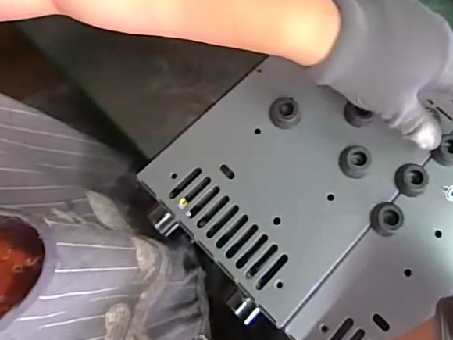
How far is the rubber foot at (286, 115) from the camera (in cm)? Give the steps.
Edge pixels: (284, 97), (284, 129)
Physical size ~ 2.5 cm
Size in the image = 129 - 97 = 32 px
Focal length ~ 470 px
Distance = focal length * physical size / size in the image = 470 * 2.5 / 32 = 36.7 cm
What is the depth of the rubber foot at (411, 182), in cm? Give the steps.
Edge pixels: (394, 180), (428, 180)
Physical size ~ 2.6 cm
Size in the image = 428 - 394 = 34 px
Distance = focal length * physical size / size in the image = 470 * 2.6 / 34 = 35.9 cm
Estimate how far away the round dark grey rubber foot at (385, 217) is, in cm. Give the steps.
Edge pixels: (387, 202), (387, 236)
Physical size ~ 2.5 cm
Size in the image = 236 - 202 = 34 px
Distance = focal length * physical size / size in the image = 470 * 2.5 / 34 = 34.6 cm
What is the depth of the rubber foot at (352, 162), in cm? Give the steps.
Edge pixels: (354, 145), (354, 178)
Physical size ~ 2.5 cm
Size in the image = 178 - 145 = 33 px
Distance = focal length * physical size / size in the image = 470 * 2.5 / 33 = 35.6 cm
